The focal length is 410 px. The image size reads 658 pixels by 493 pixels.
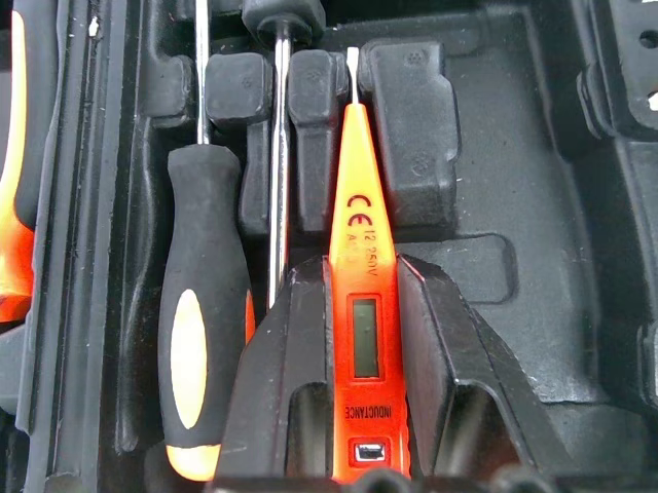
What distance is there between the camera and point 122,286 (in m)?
0.10

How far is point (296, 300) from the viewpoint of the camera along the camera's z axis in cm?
7.8

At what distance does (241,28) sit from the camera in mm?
122

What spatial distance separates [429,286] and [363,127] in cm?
4.5

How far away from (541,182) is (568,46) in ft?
0.12

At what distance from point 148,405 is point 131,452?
1.1cm

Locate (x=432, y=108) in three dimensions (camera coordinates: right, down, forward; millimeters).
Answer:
(25, -35, 102)

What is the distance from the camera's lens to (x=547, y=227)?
10.8cm

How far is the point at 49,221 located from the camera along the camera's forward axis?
0.10 metres

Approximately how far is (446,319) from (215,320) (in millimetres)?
53

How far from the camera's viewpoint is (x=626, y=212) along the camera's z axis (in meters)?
0.09

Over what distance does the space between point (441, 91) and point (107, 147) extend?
8.6 centimetres

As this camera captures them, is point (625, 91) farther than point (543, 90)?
No

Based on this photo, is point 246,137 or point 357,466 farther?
point 246,137

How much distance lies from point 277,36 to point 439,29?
4.9cm

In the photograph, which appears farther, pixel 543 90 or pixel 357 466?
pixel 543 90

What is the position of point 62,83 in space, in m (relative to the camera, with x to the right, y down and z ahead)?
(-0.072, -0.044, 0.107)

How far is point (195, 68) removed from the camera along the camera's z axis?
0.11 metres

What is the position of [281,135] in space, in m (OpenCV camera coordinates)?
(-0.013, -0.030, 0.106)

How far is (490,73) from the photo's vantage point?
0.12 metres

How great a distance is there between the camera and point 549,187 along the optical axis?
0.360 ft
